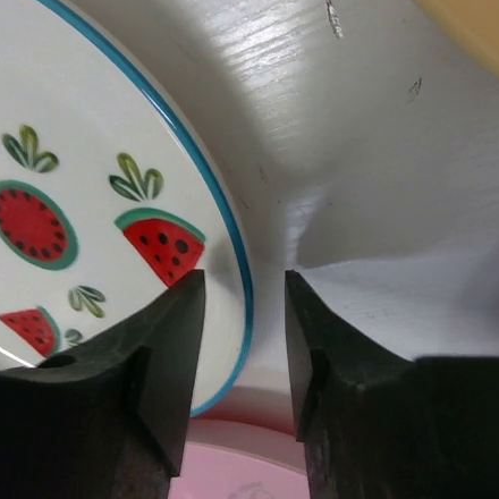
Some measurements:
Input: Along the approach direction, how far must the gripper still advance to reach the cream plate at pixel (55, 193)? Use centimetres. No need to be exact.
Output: 3 centimetres
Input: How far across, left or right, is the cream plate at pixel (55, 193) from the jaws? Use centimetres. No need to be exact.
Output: 7 centimetres to the left
